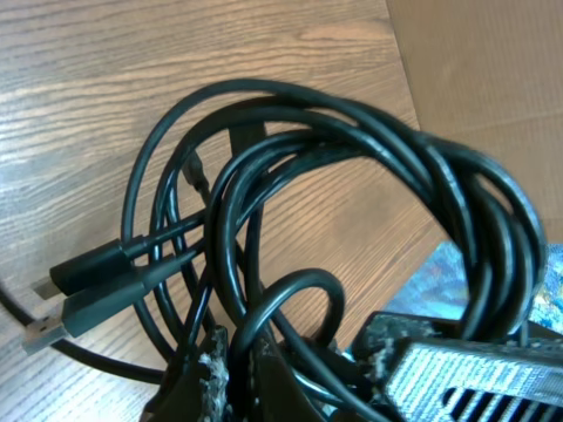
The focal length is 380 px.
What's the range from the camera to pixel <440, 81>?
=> Approx. 69.6 centimeters.
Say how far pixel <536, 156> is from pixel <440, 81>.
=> Approx. 19.7 centimeters.
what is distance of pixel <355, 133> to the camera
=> Approx. 10.8 centimeters.
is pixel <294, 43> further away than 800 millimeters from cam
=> No.
